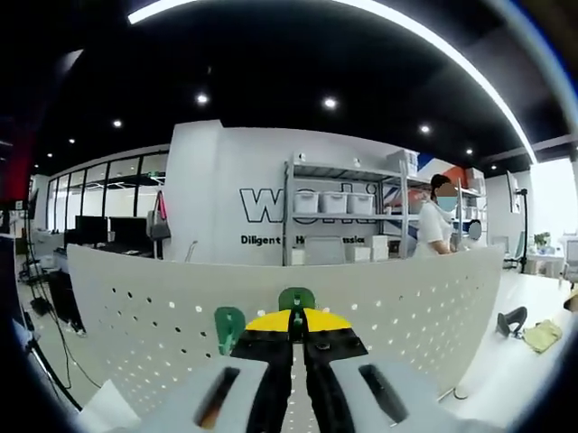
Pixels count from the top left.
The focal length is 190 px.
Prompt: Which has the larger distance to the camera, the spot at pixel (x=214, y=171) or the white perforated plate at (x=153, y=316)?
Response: the spot at pixel (x=214, y=171)

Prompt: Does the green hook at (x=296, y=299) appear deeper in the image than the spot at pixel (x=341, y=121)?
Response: no

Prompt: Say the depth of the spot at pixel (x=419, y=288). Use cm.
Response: 15.5 cm

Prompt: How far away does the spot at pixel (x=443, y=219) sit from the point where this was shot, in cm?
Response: 111.4 cm

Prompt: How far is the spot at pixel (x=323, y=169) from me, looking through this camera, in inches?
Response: 86.1 in

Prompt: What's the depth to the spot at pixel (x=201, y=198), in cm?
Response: 218.0 cm

